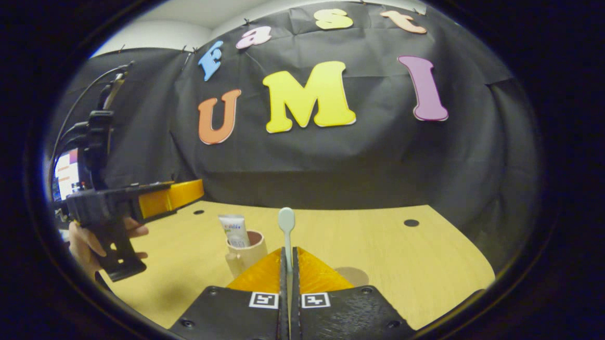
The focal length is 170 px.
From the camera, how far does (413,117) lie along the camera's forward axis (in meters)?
0.46

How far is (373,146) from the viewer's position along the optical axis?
53.7 cm

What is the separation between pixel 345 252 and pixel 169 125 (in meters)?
1.35

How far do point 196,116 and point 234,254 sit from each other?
0.96 metres

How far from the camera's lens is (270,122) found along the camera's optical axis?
26.03 inches

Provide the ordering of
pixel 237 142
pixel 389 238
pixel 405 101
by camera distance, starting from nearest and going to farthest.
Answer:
1. pixel 389 238
2. pixel 405 101
3. pixel 237 142

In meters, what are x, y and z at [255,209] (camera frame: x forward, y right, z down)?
(0.692, -0.207, 0.198)

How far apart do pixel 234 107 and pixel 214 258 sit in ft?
2.41

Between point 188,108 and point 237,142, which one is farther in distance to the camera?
point 188,108

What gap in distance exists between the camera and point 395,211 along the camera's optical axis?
0.54 m

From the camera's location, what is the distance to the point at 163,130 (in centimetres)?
84.8

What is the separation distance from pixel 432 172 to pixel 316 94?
558 millimetres

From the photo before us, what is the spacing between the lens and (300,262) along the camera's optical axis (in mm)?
112

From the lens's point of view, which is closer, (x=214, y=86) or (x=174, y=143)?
(x=214, y=86)

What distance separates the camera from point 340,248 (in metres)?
0.36

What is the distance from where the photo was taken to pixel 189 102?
2.748 feet

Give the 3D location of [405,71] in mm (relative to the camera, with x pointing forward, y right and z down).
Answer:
(428, 396, -425)

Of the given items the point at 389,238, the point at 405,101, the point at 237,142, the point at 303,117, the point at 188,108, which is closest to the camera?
the point at 389,238

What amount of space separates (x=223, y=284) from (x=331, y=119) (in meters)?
0.63

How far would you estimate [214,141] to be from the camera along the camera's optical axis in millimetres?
774

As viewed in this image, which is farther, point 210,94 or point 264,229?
point 210,94

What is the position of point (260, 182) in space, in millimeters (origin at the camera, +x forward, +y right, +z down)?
(698, -180, 59)

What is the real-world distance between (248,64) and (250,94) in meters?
0.23
